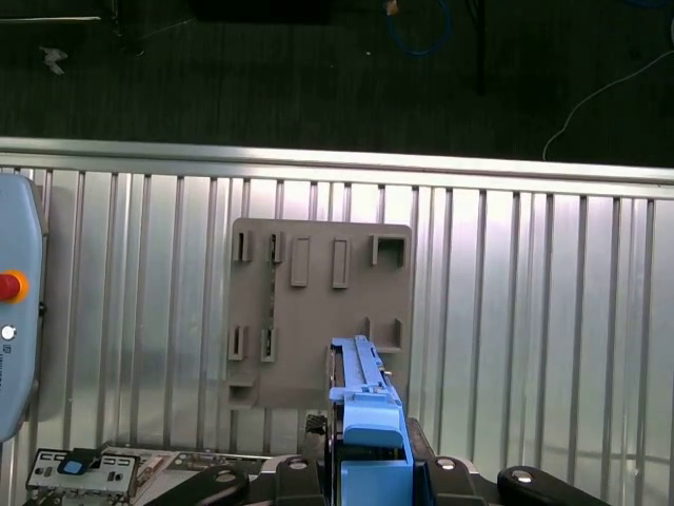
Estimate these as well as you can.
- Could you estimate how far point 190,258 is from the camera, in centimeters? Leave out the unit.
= 48.9
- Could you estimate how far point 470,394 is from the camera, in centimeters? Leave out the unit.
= 48.8
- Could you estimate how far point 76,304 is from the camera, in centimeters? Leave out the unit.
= 49.2
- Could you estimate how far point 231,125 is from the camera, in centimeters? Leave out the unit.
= 131.0
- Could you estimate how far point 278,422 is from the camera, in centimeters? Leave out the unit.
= 48.6
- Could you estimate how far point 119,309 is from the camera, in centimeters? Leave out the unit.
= 48.9
